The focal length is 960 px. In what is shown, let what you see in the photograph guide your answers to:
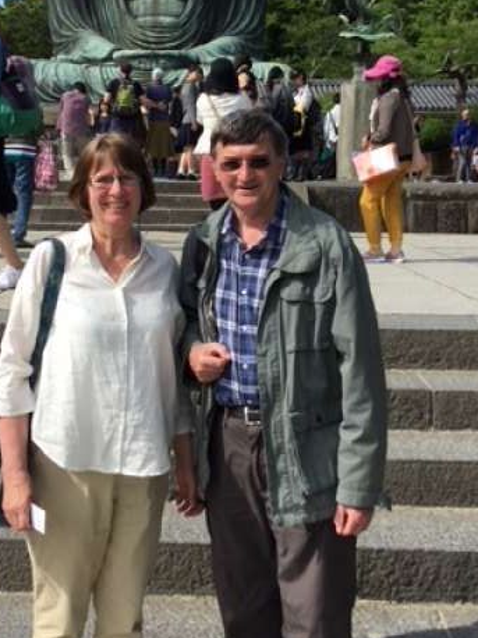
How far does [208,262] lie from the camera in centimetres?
213

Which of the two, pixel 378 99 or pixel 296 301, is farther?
pixel 378 99

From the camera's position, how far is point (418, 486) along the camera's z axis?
319cm

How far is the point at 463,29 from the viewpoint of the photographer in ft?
90.8

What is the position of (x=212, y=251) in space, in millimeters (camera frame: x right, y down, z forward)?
(-59, -151, 2129)

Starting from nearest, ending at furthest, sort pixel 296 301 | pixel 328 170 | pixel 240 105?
pixel 296 301, pixel 240 105, pixel 328 170

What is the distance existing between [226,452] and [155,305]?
36cm

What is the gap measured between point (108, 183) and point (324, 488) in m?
0.79

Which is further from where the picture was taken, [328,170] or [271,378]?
[328,170]

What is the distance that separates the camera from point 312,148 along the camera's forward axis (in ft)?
42.3

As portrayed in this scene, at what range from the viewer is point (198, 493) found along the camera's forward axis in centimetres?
219

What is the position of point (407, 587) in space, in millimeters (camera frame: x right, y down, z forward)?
(490, 778, 2899)

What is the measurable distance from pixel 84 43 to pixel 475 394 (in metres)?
12.1

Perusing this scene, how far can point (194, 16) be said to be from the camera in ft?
48.4

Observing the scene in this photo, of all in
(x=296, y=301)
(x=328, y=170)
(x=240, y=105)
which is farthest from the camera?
(x=328, y=170)

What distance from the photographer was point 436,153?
1121 inches

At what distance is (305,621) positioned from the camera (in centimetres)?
210

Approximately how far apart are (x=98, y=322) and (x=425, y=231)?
8.07 meters

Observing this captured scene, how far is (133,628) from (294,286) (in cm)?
86

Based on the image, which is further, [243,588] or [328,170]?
[328,170]

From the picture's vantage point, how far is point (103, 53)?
13909mm

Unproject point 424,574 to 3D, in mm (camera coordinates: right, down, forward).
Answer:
(538, 740, 2892)

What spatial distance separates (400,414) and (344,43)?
29222mm
